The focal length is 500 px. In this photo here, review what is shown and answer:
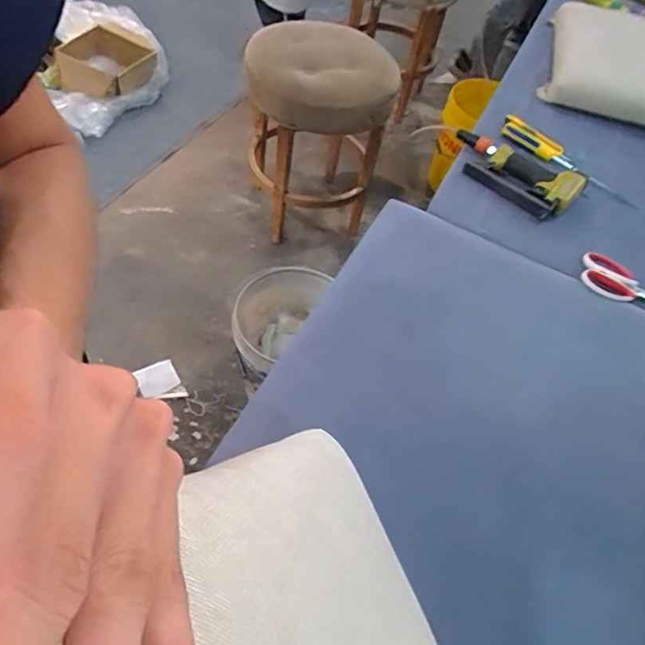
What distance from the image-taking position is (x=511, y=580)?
1.737 feet

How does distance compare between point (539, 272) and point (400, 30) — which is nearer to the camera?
point (539, 272)

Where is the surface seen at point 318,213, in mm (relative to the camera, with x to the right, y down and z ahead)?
(-17, -411, 1935)

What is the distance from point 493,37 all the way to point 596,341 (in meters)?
2.23

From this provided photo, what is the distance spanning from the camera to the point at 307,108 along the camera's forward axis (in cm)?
152.7

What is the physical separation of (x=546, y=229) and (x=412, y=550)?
0.61 metres

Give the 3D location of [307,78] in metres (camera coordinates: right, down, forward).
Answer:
(-0.045, -0.745, 1.582)

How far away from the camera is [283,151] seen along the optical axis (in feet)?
5.30

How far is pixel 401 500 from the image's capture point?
583 mm

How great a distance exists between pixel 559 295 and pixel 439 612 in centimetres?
49.1

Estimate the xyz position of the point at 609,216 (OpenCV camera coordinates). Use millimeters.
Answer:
(530, -194, 937)

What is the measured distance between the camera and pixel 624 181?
96.4 cm

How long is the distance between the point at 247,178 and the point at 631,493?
1.76 meters

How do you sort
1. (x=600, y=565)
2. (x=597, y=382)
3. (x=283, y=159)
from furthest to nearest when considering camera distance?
(x=283, y=159) > (x=597, y=382) > (x=600, y=565)

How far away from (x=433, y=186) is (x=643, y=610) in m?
1.80

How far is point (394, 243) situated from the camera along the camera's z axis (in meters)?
0.84

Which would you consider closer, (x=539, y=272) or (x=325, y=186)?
(x=539, y=272)

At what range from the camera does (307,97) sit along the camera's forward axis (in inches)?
59.47

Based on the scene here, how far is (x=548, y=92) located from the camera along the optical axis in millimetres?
1139

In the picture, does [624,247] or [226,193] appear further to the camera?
[226,193]

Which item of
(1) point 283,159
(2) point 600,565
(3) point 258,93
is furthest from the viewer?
(1) point 283,159

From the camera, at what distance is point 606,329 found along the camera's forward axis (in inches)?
29.22

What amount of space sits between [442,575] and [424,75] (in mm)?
2395
